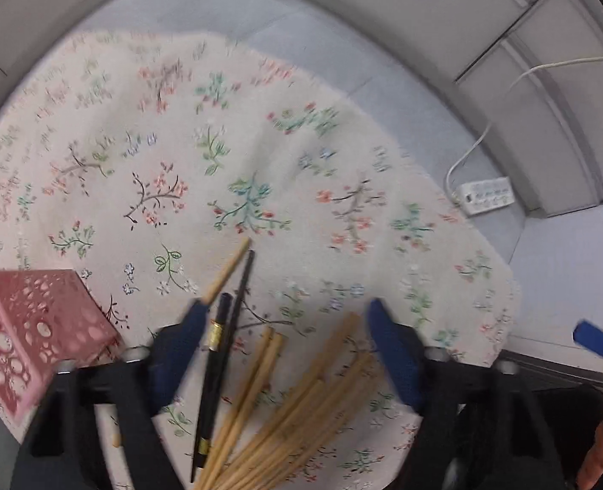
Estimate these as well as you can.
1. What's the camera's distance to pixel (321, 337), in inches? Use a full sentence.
The picture puts pixel (321, 337) at a depth of 7.0 in.
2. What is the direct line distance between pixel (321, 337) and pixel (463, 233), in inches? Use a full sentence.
Pixel (321, 337) and pixel (463, 233) sit about 6.1 in from each other.
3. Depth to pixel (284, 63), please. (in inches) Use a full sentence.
Seen from the camera, pixel (284, 63) lies at a depth of 7.6 in.
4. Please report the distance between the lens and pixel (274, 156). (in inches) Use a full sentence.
Pixel (274, 156) is at a depth of 7.2 in.
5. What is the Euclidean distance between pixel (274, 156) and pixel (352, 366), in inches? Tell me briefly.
Straight-line distance, pixel (274, 156) to pixel (352, 366): 6.6 in.
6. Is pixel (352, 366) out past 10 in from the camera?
nope
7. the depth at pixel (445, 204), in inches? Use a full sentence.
The estimated depth of pixel (445, 204) from the camera is 8.1 in.
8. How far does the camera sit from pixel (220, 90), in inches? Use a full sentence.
The camera sees pixel (220, 90) at a depth of 7.3 in.
